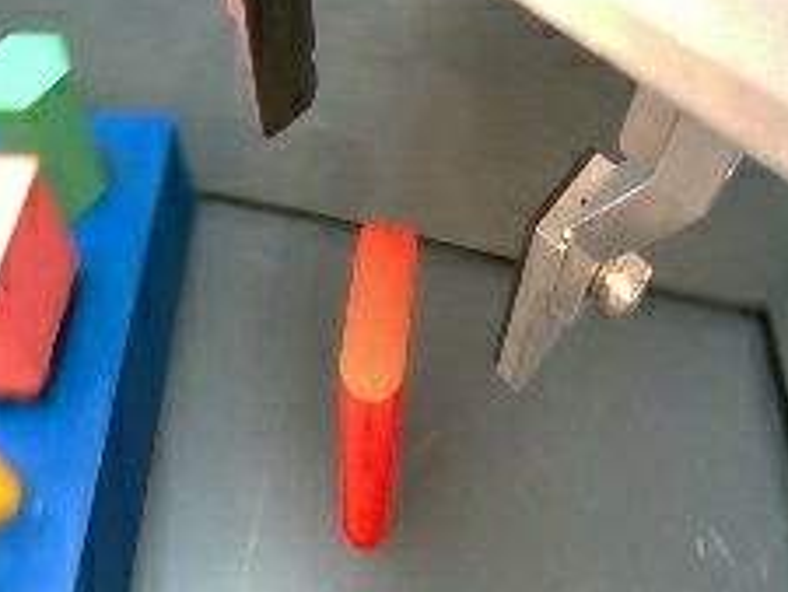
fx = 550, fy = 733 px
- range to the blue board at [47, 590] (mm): 183
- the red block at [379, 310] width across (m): 0.018
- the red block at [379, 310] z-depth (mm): 174
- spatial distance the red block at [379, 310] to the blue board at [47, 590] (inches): 5.2
